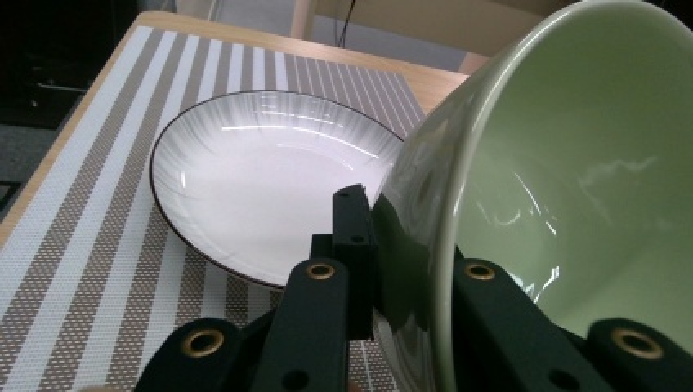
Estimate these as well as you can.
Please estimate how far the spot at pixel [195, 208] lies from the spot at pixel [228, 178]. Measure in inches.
1.4
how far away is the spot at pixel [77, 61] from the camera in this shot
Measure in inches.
49.7
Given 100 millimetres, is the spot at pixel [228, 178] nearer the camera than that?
no
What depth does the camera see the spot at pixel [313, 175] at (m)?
0.262
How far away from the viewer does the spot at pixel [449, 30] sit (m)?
1.595
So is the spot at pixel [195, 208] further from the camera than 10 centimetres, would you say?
yes
